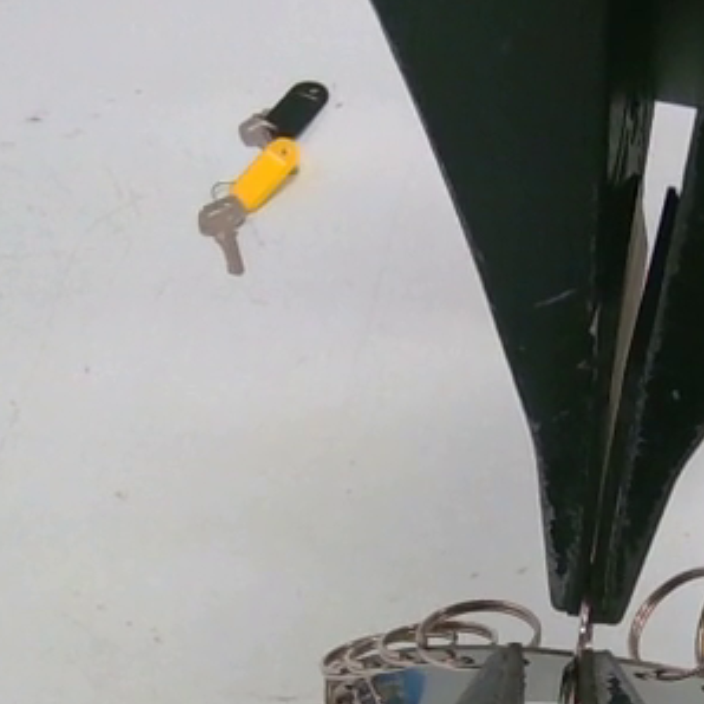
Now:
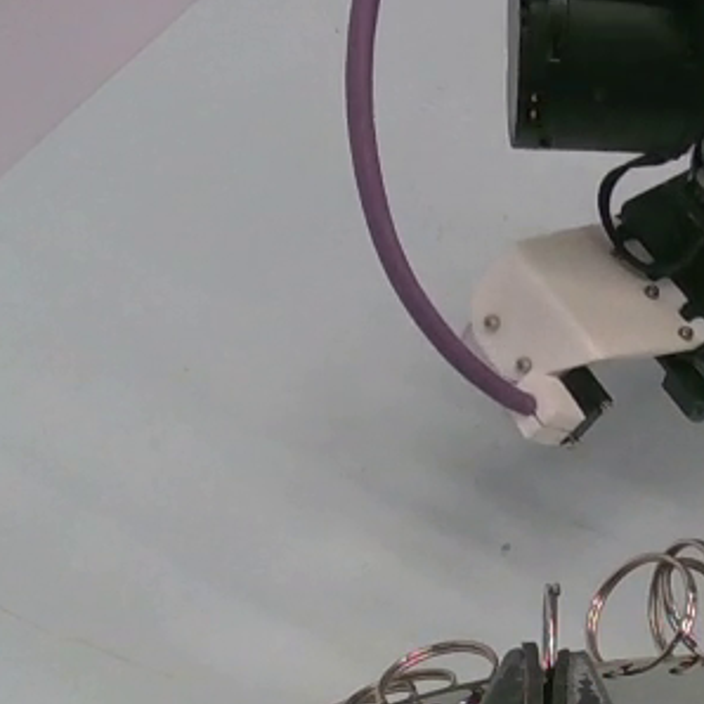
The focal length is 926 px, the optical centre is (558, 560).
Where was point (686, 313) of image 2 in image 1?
moved
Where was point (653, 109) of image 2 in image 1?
moved
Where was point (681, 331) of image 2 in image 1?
moved
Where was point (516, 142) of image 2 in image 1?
moved
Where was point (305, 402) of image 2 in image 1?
out of view
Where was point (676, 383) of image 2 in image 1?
moved
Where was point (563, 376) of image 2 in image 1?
moved
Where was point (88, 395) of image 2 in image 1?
out of view
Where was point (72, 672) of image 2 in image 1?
out of view
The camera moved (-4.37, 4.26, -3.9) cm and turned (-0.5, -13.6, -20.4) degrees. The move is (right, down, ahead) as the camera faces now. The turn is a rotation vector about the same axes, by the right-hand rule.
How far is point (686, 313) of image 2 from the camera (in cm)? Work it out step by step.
In image 1: it moved, so can't triangulate
Depth: about 32.2 cm
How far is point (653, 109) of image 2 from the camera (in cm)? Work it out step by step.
In image 1: it moved, so can't triangulate
Depth: about 25.5 cm
